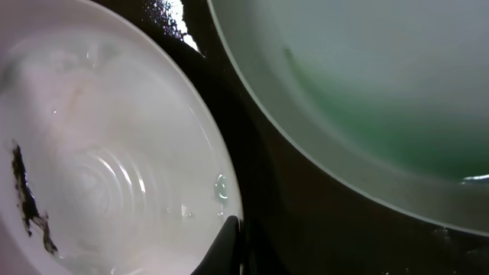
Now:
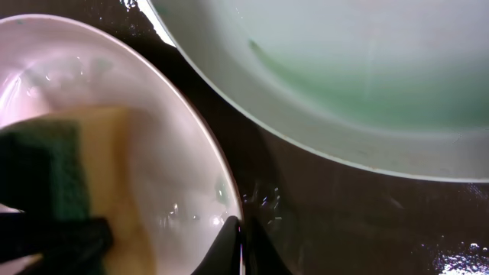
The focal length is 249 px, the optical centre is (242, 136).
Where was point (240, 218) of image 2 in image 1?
on the gripper
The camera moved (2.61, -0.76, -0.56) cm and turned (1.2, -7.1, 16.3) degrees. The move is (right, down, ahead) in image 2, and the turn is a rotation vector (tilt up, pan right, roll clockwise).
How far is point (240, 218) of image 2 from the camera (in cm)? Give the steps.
In image 1: it moves with the camera, so can't triangulate
Estimated depth: about 10.2 cm
